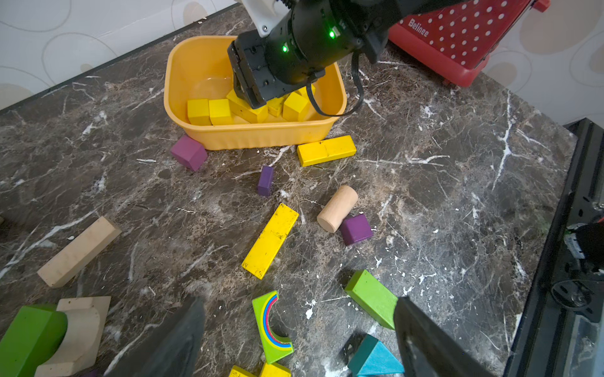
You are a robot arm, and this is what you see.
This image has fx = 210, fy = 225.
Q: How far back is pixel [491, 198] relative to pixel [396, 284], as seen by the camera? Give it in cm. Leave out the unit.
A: 7
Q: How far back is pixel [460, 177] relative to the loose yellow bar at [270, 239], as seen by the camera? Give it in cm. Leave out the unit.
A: 10
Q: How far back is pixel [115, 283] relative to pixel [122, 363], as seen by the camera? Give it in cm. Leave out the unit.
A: 18
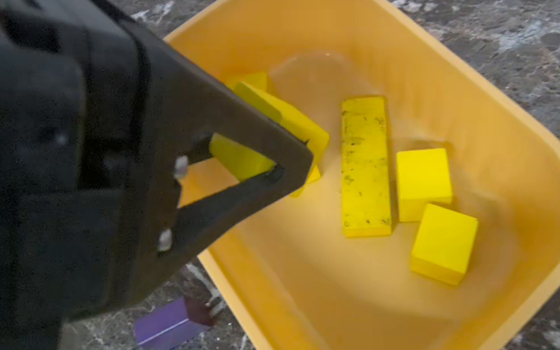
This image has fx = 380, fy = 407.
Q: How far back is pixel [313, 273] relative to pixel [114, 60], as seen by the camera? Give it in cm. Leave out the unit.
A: 15
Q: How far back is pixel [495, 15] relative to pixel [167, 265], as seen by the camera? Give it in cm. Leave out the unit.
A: 18
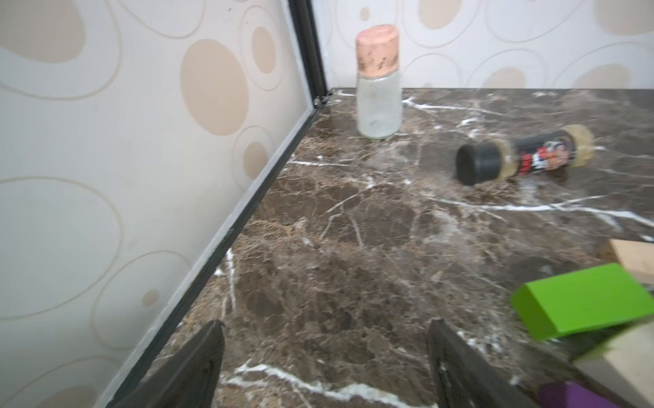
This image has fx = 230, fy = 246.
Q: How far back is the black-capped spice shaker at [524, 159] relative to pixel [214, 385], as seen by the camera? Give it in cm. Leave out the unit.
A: 13
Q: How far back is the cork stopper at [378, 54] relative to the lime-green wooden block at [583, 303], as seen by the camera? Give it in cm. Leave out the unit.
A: 11
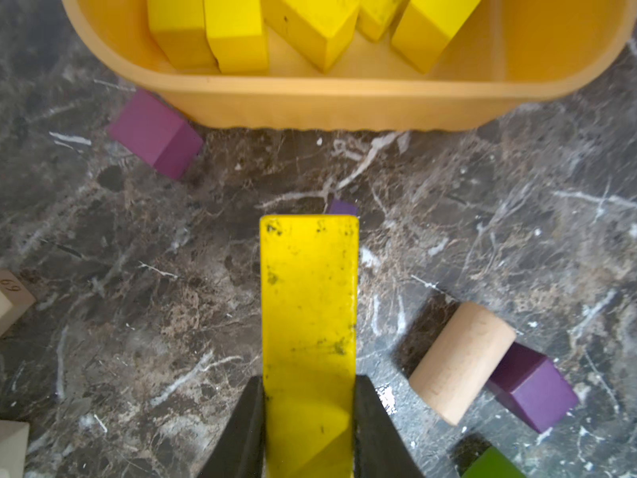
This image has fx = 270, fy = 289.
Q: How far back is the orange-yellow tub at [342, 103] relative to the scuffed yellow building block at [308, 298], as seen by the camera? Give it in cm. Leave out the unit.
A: 4
